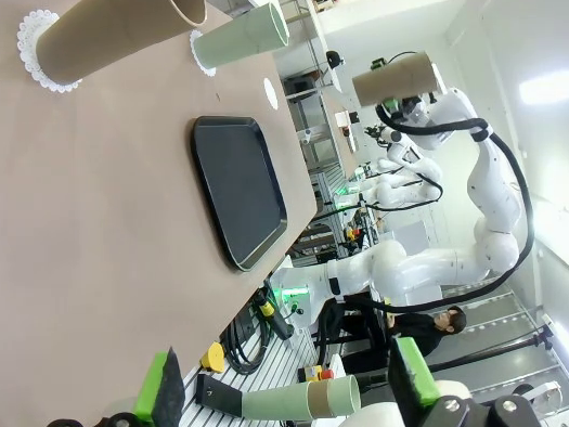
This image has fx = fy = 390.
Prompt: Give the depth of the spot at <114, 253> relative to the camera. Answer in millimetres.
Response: 365mm

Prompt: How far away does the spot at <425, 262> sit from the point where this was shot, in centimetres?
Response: 104cm

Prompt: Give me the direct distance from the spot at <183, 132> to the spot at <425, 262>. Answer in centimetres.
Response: 76cm

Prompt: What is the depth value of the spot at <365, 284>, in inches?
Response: 42in

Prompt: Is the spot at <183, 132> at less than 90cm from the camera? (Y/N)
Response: Y

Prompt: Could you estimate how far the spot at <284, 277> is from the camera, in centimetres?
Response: 110cm

